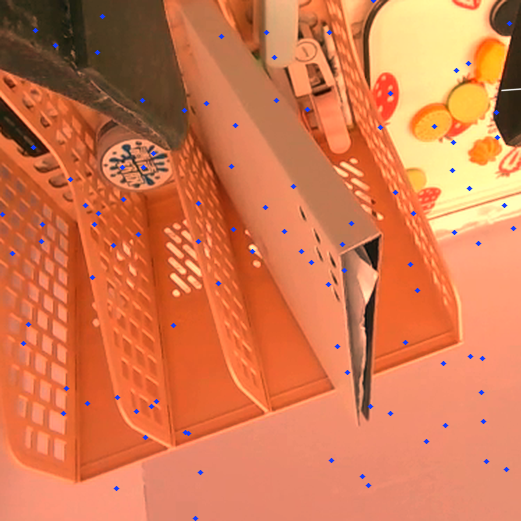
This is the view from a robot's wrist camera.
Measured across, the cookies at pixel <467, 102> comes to 1.9 inches.
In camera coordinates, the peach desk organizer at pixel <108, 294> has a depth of 16.2 inches.
